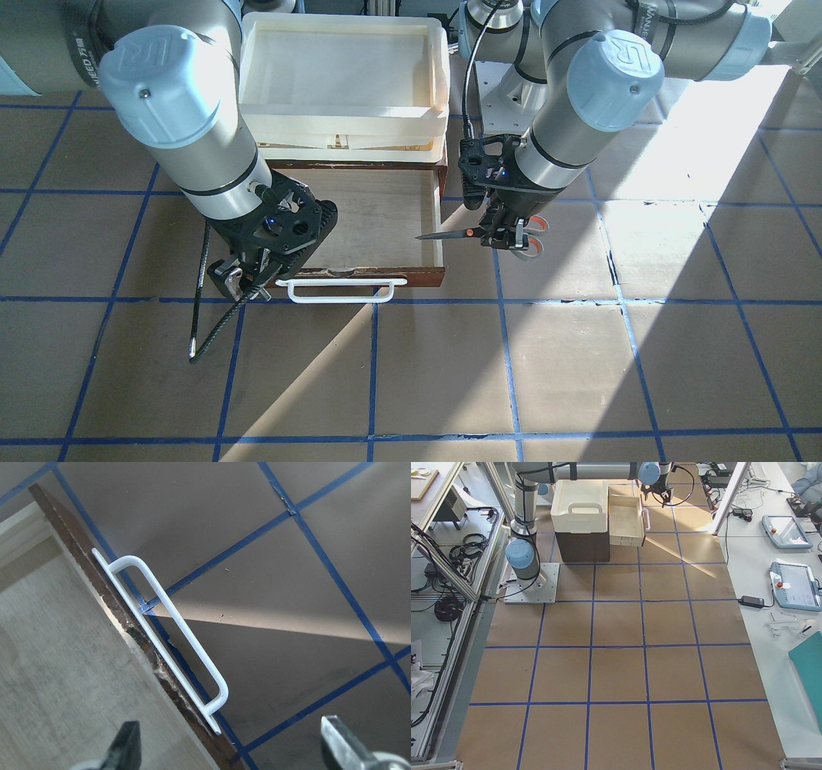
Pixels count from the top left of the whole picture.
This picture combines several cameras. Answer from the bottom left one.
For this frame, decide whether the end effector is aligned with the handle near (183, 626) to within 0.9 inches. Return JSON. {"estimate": false}
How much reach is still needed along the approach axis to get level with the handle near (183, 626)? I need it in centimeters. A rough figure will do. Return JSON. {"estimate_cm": 11}
